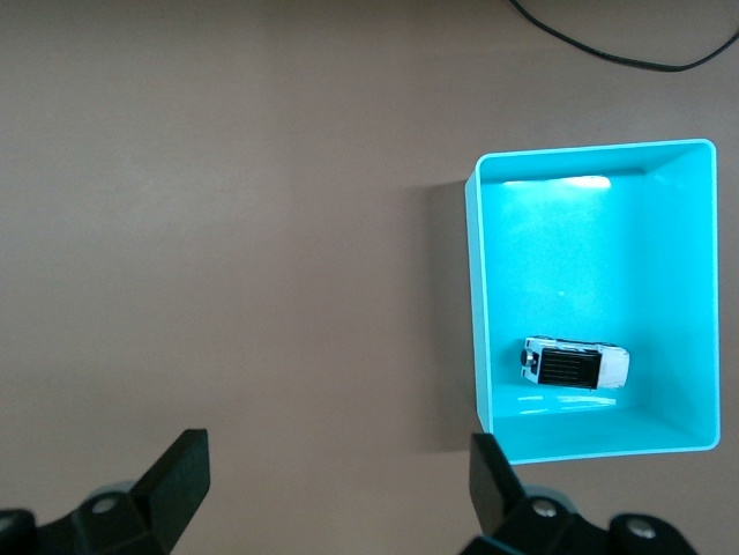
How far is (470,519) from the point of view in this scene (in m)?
0.555

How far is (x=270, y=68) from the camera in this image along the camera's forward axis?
0.530 m

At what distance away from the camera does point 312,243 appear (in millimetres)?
540

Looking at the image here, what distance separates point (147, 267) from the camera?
543 mm

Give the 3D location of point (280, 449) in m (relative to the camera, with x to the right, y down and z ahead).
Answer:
(-0.115, 0.211, 0.553)

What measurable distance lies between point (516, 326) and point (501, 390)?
0.080 meters

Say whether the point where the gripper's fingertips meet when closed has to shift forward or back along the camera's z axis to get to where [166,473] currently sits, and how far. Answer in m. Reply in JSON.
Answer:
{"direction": "back", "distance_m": 0.043}

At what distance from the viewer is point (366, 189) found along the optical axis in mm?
537

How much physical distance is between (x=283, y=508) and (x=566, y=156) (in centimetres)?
52.4

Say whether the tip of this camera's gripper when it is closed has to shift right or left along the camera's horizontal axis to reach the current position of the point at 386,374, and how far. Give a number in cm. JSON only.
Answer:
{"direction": "right", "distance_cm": 2.8}

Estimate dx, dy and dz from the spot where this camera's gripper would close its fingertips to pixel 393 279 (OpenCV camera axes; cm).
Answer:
(3.6, -6.0, 37.8)

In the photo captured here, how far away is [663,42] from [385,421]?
565 mm

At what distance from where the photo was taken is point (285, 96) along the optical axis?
531 millimetres

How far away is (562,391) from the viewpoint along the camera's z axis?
54.1 centimetres

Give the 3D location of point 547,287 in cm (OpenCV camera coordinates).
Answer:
(21.1, 1.0, 53.5)

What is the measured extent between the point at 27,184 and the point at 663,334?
2.538 ft

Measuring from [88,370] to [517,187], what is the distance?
570mm

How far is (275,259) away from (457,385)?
271 millimetres

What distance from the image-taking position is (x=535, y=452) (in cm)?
44.6

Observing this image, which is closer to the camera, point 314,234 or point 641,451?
point 641,451

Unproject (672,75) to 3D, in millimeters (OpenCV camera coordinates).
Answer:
(359, -243, 529)

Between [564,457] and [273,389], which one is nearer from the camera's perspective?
[564,457]

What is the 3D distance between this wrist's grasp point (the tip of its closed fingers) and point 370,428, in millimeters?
407

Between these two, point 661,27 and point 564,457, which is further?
point 661,27

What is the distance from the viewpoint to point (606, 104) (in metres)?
0.531
